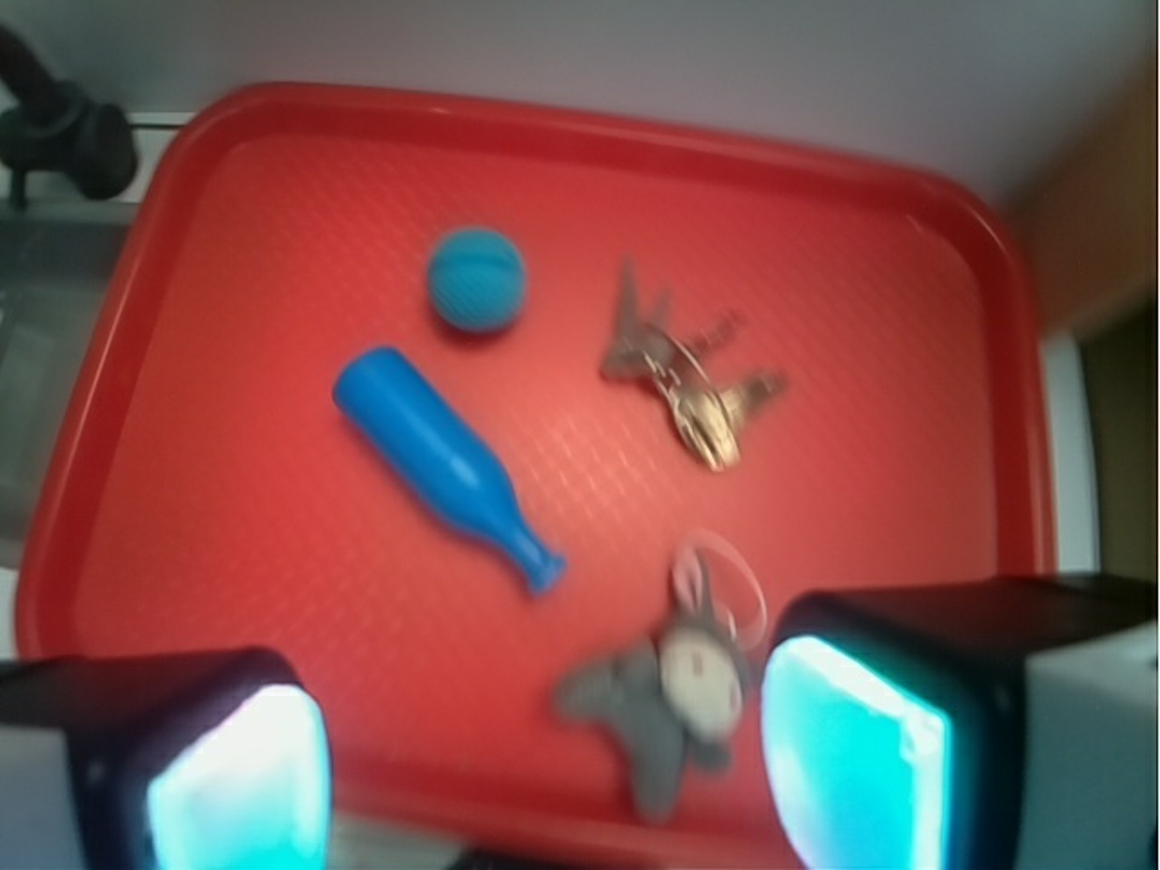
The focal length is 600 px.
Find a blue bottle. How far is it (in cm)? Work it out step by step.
Position in the image: (428, 444)
Edges: (353, 363), (555, 581)
Size in the image = √((555 - 353)² + (581 - 363)²) = 297 px
Actual size ≈ 10.9 cm
Depth = focal length × actual size / size in the image = 600 × 10.9 / 297 = 22.0 cm
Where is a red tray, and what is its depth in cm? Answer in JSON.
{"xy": [220, 512], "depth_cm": 23.4}
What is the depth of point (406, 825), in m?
0.20
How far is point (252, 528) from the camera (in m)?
0.23
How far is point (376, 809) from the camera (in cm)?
19.9
